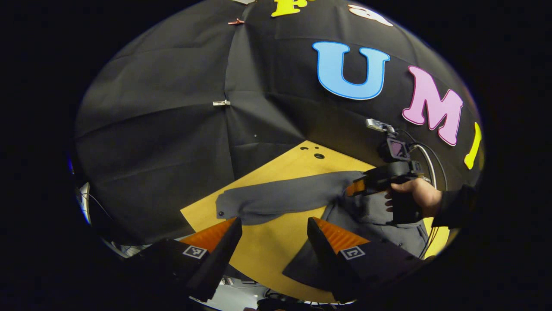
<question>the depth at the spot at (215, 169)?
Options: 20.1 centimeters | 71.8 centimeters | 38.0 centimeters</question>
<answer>71.8 centimeters</answer>
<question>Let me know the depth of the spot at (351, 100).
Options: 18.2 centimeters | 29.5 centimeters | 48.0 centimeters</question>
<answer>48.0 centimeters</answer>
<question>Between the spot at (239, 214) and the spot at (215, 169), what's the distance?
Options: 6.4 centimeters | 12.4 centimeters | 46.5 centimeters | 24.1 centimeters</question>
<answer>46.5 centimeters</answer>
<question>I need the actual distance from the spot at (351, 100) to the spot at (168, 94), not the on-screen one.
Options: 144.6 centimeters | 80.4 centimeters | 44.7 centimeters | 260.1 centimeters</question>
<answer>80.4 centimeters</answer>
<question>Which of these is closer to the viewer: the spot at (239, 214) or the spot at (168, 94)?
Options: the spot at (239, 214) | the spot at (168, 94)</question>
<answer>the spot at (239, 214)</answer>
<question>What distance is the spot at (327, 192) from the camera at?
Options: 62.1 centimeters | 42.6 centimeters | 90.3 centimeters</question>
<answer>42.6 centimeters</answer>
